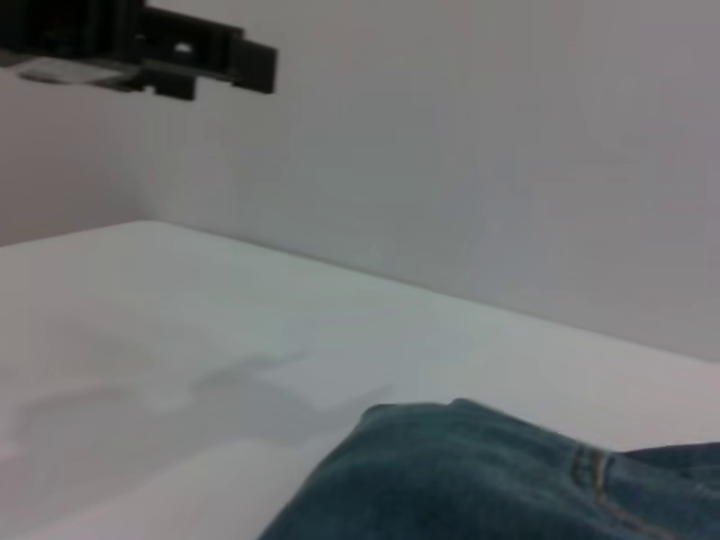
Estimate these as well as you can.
What is the distance between the camera and the surface at (x=339, y=179)? Tell me briefly.
Around 58.5 cm.

Estimate the true distance between the surface at (x=380, y=83) and the surface at (x=110, y=140). Answer in a sentence.
It comes to 37.7 cm.

The surface at (x=225, y=349) — depth? Tell me briefly.
44.4 cm from the camera.

Ranking the surface at (x=380, y=83) and the surface at (x=159, y=476) by distance from the camera, which comes out farther? Answer in a sentence.
My answer is the surface at (x=380, y=83).

Range to the surface at (x=110, y=140)? Tell me briefly.
Depth: 76.4 cm.

